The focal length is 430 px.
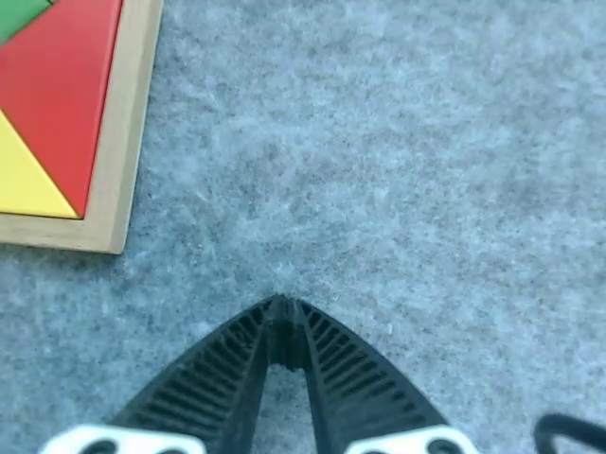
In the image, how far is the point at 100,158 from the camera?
0.134m

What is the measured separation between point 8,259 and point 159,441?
0.103m

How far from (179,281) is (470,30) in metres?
0.123

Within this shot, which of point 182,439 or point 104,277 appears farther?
point 104,277

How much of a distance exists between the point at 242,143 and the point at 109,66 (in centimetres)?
4.9

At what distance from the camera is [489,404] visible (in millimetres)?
123

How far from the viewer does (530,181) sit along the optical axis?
131 mm

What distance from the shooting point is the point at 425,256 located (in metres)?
0.130

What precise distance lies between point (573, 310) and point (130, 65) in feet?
0.508

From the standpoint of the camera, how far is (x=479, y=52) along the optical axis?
138 millimetres

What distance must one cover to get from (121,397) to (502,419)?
4.44 inches

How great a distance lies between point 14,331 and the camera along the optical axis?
0.136 meters

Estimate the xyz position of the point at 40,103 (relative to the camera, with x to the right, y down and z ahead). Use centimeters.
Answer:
(-8.8, -4.0, 13.7)

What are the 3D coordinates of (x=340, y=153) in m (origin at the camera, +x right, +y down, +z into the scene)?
(0.009, -0.024, 0.136)

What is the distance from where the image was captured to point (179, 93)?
14.4cm

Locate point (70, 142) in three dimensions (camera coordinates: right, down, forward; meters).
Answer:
(-0.076, -0.027, 0.135)

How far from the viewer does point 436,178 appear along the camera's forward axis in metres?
0.133

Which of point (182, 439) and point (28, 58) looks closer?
point (182, 439)

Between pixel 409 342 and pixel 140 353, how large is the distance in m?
0.082

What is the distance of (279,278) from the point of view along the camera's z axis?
0.132 metres
